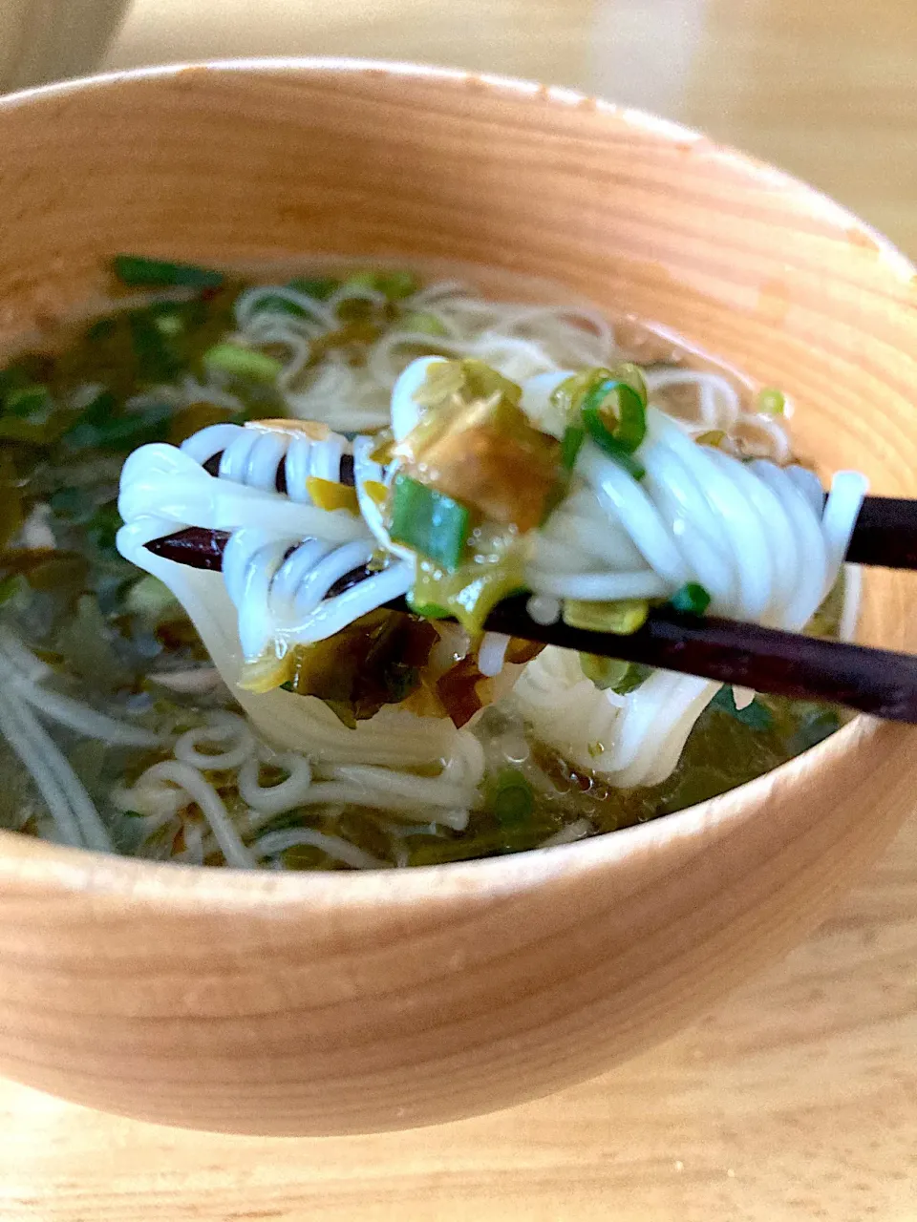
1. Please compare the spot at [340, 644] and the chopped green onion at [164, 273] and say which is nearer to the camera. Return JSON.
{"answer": "spot at [340, 644]"}
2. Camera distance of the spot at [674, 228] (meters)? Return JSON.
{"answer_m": 0.243}
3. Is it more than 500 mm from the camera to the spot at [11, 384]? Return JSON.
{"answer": false}
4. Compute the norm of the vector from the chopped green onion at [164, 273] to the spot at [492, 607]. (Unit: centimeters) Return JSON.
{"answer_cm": 11.6}
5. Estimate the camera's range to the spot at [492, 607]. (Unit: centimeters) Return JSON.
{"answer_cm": 17.7}
